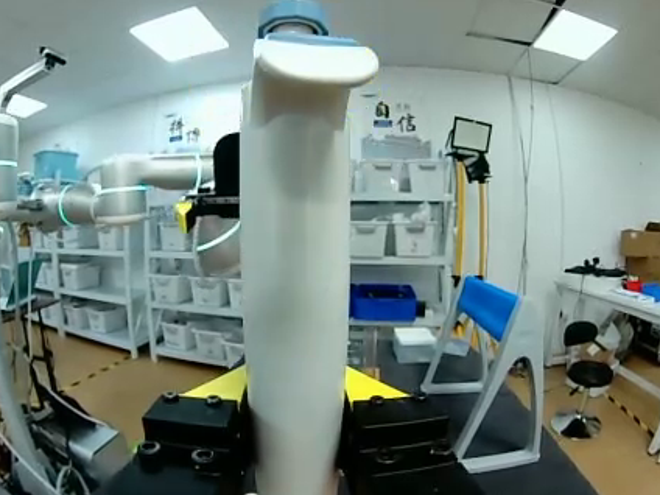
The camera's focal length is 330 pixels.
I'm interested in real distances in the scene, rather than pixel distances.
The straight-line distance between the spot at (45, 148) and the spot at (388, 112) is 14.7 ft.
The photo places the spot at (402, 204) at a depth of 8.3 ft.
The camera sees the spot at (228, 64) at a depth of 8.3 ft.
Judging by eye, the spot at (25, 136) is 10.3 ft from the camera.
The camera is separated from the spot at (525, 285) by 8.2 ft.
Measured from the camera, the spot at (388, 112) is 8.7 ft away.
